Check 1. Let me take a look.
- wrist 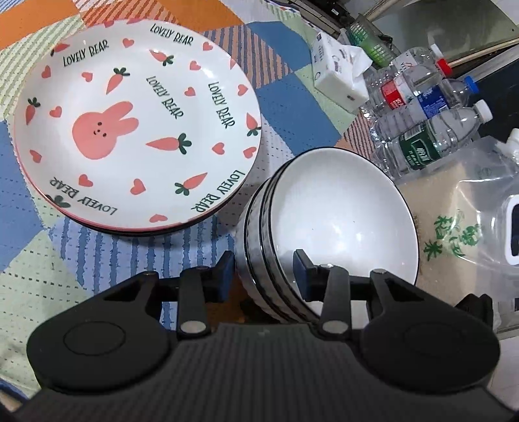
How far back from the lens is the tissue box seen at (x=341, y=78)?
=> 326 mm.
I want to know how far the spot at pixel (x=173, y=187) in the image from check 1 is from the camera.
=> 162 mm.
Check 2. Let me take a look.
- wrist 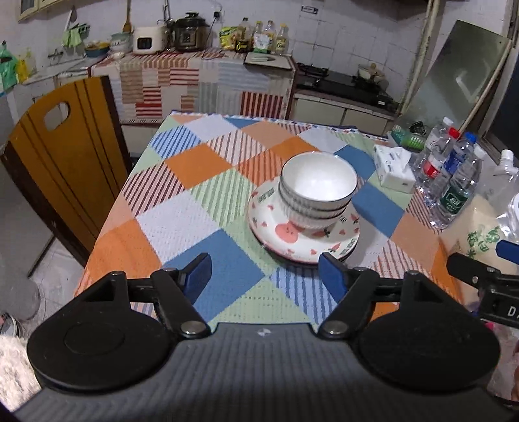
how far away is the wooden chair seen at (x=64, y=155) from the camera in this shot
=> 448 mm.
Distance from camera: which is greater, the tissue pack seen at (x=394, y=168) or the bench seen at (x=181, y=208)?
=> The tissue pack.
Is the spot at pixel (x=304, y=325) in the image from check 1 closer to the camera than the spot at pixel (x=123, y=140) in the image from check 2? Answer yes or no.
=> Yes.
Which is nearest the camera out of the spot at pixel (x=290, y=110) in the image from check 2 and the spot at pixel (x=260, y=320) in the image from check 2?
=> The spot at pixel (x=260, y=320) in the image from check 2.
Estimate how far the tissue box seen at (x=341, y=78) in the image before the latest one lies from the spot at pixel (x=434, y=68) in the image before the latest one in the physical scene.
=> 187 mm.
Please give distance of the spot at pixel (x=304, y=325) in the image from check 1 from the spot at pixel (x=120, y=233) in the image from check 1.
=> 108 mm.
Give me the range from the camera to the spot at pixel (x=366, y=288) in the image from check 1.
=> 91 mm.
